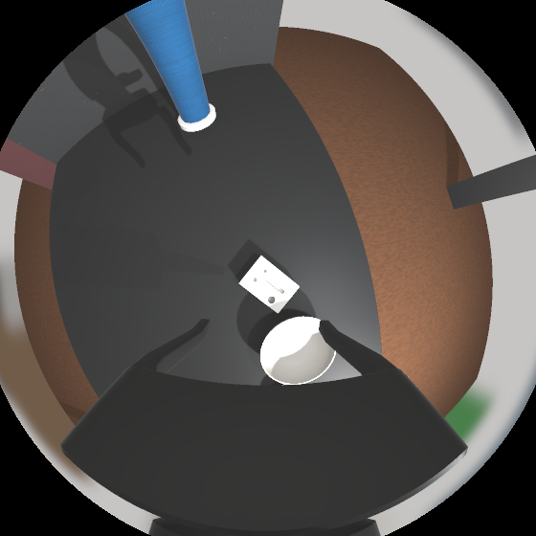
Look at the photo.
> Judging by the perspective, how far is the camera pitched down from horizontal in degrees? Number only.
85
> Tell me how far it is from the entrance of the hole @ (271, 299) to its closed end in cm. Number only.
1.2
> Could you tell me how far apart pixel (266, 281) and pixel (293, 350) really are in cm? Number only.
14.9
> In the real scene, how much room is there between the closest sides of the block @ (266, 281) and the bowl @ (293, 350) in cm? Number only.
1.6
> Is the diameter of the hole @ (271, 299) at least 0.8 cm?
yes
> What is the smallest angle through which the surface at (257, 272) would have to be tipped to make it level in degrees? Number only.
1
